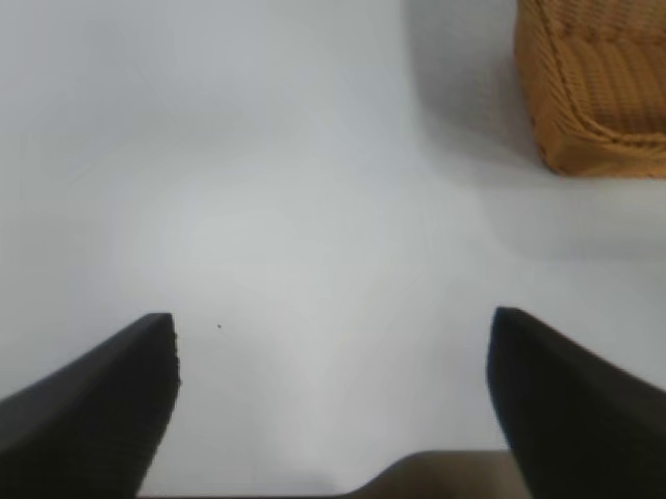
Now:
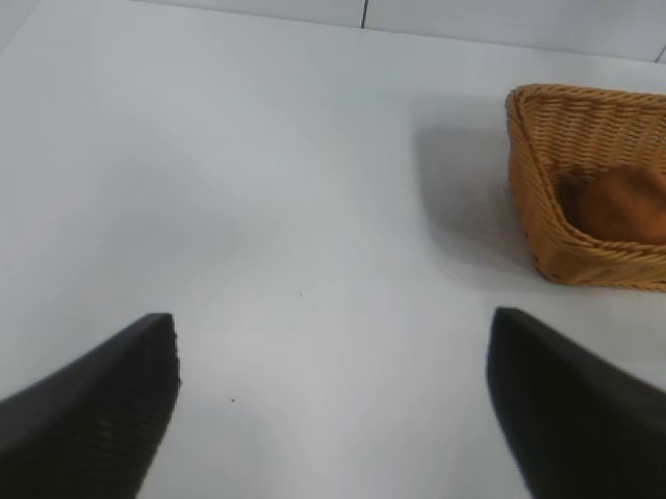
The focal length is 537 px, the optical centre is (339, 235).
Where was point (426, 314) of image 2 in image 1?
[420, 219]
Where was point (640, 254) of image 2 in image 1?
[663, 147]
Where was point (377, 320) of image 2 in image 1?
[367, 230]
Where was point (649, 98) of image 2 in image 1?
out of view
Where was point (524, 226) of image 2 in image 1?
[531, 111]
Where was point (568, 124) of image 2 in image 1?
out of view
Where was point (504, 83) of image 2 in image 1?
out of view
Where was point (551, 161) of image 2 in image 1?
[562, 25]
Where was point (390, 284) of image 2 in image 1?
[380, 187]
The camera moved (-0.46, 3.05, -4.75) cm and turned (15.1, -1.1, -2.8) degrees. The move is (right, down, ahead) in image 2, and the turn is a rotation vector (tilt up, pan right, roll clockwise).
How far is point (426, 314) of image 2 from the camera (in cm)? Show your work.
Match in image 1: (420, 219)
Lens distortion: small
Corrected for the turn = (420, 219) rotated by (-15.1, 1.1, 2.8) degrees = (430, 367)
Parallax in y = 367 − 314 = 53 px
Pixels from centre = 367 − 235 = 132 px
Depth = (focal length × move down − pixels from centre × move ahead) ÷ parallax = (537 × 3.05 − 132 × (-4.75)) ÷ 53 = (1637.85 − (-627)) ÷ 53 = 2264.85 ÷ 53 = 42.7 cm
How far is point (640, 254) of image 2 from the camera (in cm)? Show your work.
Match in image 1: (663, 147)
Lens distortion: small
Corrected for the turn = (663, 147) rotated by (-15.1, 1.1, 2.8) degrees = (676, 306)
Parallax in y = 306 − 254 = 52 px
Pixels from centre = 306 − 235 = 71 px
Depth = (focal length × move down − pixels from centre × move ahead) ÷ parallax = (537 × 3.05 − 71 × (-4.75)) ÷ 52 = (1637.85 − (-337.25)) ÷ 52 = 1975.1 ÷ 52 = 38.0 cm
